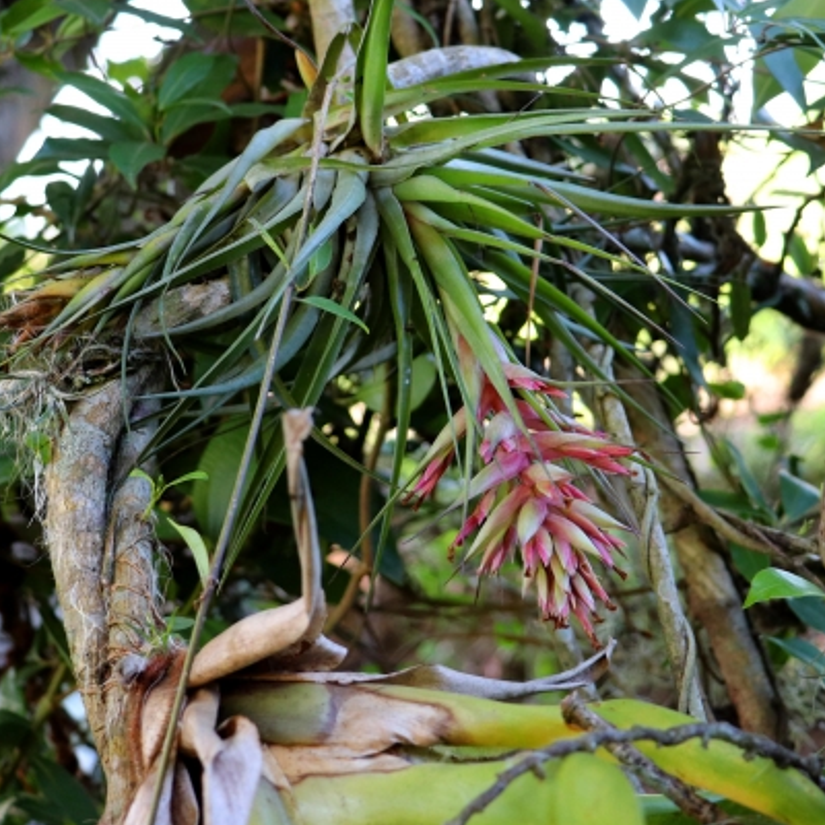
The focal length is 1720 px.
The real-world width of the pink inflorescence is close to 7cm.
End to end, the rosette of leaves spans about 30cm.
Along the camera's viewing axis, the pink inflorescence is 61cm out.
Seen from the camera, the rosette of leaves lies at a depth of 65cm.
